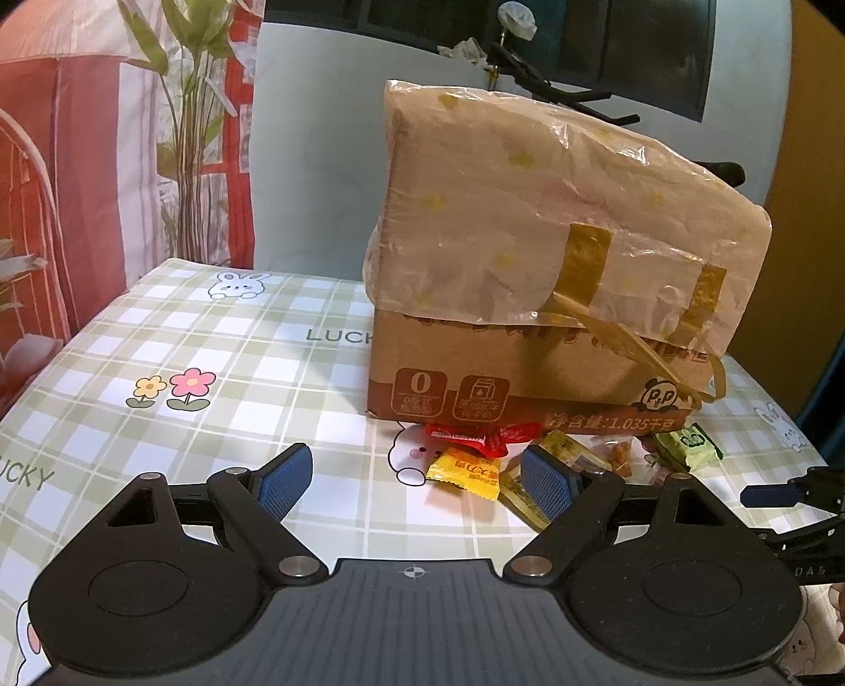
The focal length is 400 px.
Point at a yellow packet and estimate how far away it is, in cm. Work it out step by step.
Position in the image: (459, 467)
Opposite edges: (434, 460), (498, 482)
Size in pixels = √((498 - 434)² + (482 - 460)²) = 68 px
Physical size ≈ 4.2 cm
Distance = focal length × physical size / size in pixels = 400 × 4.2 / 68 = 24.7 cm
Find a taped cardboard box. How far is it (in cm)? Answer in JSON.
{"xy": [523, 212], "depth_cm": 20.2}
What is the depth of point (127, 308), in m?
0.37
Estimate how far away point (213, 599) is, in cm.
4.7
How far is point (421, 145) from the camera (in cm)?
18.3
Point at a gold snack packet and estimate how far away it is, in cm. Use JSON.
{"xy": [559, 439], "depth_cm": 28.9}
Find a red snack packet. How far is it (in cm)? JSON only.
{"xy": [491, 444], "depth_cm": 25.8}
